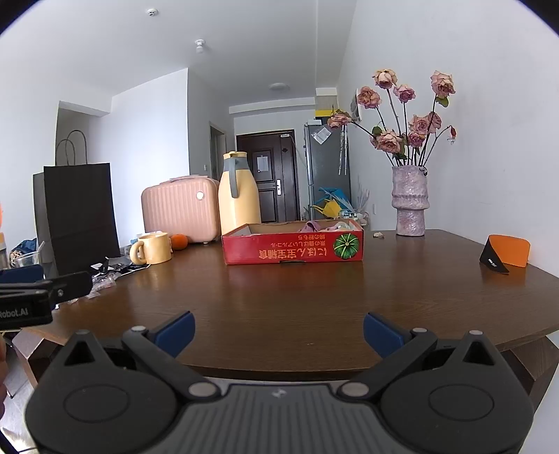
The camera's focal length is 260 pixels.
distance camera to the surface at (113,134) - 293.6cm.
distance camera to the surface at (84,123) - 291.9cm.
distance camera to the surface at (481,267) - 44.8cm.
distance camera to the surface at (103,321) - 33.7cm.
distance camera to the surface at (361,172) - 256.4cm.
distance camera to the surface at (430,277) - 43.1cm.
